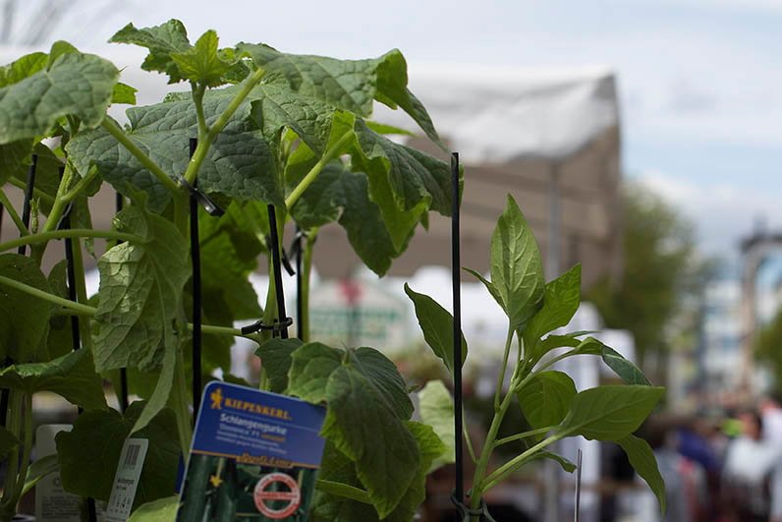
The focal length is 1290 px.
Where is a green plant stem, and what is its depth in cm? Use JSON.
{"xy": [220, 126], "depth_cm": 71.1}
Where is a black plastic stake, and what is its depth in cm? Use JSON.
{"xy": [457, 323], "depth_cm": 75.7}
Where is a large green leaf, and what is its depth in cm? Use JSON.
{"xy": [347, 81], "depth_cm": 65.3}
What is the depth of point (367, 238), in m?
0.840
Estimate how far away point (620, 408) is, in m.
0.727
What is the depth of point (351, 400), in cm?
66.3
